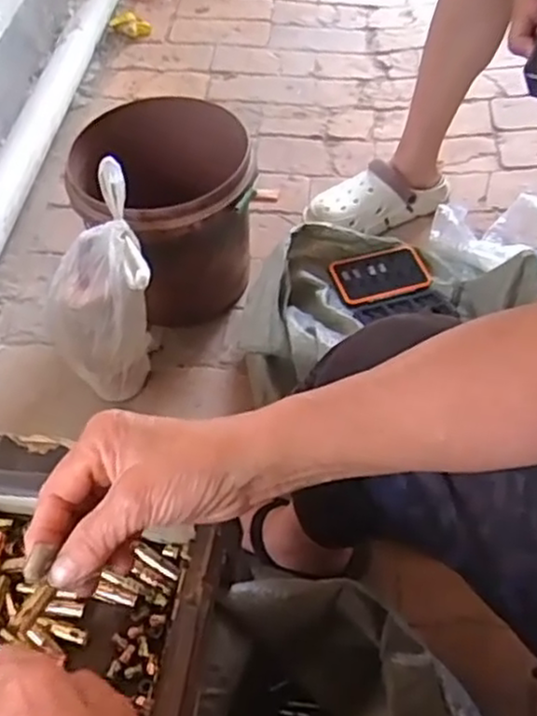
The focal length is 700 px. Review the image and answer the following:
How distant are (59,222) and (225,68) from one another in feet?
1.85

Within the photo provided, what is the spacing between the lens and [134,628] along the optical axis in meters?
0.44

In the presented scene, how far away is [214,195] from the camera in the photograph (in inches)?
36.58

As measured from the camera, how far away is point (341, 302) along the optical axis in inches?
34.30

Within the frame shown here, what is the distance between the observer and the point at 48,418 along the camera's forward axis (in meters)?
1.05

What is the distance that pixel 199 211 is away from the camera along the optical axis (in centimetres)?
92.2

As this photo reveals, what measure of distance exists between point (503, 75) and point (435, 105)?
43.0 cm

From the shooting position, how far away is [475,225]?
119.3cm

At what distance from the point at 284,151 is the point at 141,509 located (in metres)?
1.11

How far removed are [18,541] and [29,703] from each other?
15.0 cm

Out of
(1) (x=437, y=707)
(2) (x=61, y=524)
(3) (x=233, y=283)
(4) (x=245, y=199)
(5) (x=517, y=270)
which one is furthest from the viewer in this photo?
(3) (x=233, y=283)

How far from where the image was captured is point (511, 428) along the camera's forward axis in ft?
1.25

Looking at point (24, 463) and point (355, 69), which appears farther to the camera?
point (355, 69)

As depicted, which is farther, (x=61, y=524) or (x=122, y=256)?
(x=122, y=256)

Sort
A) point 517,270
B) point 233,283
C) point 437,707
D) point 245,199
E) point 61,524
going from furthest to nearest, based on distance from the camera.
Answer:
point 233,283
point 245,199
point 517,270
point 437,707
point 61,524

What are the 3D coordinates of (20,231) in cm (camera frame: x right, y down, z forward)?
(-43.3, -22.3, 123.0)

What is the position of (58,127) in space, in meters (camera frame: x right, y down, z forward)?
(-0.415, -0.458, 1.374)

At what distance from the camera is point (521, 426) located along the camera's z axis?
38.0cm

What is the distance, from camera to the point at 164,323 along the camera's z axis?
110.2 centimetres

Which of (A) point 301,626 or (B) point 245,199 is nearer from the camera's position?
(A) point 301,626

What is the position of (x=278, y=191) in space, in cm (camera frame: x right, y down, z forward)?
(1.9, -31.4, 129.5)

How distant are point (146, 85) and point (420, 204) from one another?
2.257 feet

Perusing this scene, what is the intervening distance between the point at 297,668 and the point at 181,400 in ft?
1.47
